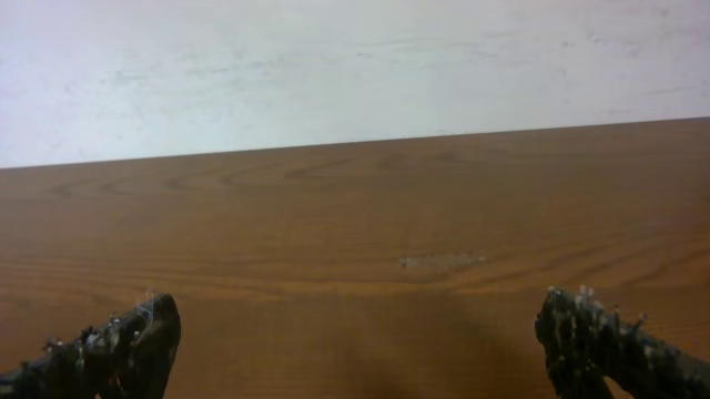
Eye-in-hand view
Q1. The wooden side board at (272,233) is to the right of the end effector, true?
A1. No

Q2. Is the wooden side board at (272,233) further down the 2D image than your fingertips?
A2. No

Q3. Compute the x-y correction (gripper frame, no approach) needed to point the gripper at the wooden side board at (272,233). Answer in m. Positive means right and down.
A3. [-0.094, 0.140]

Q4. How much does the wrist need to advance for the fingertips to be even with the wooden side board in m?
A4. 0.291

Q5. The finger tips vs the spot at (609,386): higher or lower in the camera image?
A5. Higher

